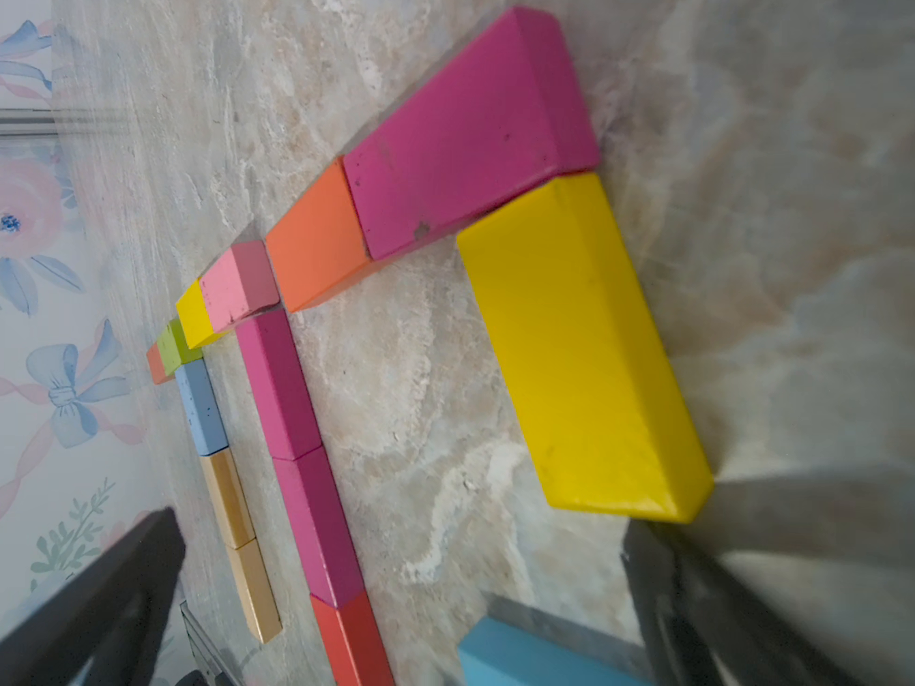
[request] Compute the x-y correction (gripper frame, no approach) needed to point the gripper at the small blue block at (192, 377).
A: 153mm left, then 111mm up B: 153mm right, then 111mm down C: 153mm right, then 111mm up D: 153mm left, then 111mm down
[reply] D
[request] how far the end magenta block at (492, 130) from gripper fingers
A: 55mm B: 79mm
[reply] B
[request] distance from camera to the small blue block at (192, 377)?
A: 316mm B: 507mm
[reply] A
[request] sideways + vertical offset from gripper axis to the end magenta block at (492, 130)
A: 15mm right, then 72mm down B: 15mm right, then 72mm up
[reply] B
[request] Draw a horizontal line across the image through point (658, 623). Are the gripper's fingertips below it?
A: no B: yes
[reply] A
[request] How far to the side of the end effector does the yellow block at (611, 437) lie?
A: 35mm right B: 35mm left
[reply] A
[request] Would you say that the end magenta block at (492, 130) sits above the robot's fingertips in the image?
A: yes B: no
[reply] A
